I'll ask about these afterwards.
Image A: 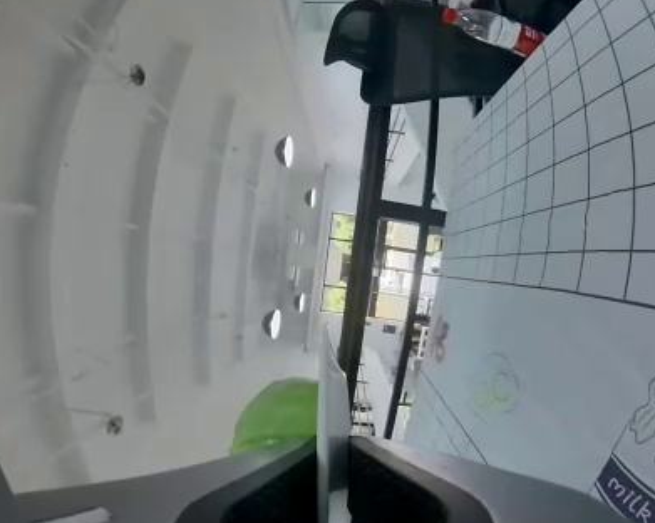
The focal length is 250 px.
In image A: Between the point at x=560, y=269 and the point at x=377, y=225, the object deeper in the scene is the point at x=377, y=225.
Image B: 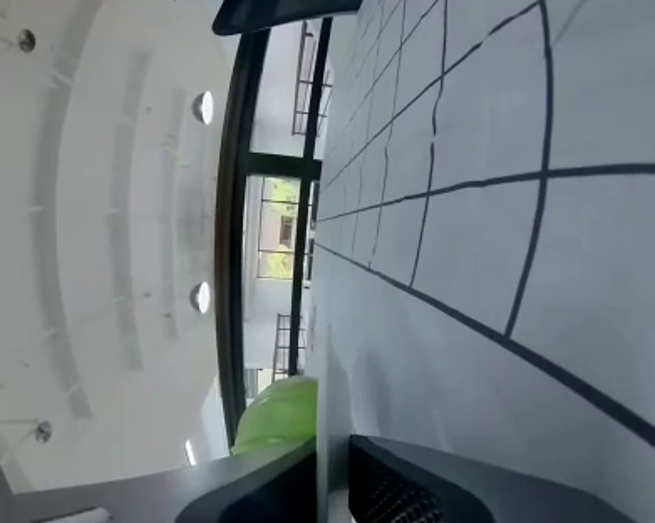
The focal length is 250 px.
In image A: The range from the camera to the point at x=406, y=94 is 65.9cm.
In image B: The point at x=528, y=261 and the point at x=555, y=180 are 2.5cm apart.
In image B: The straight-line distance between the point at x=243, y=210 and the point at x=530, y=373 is 71.7cm.
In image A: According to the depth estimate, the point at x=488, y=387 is 36.1cm from the camera.
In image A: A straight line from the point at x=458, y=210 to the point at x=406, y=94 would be 35.9cm long.
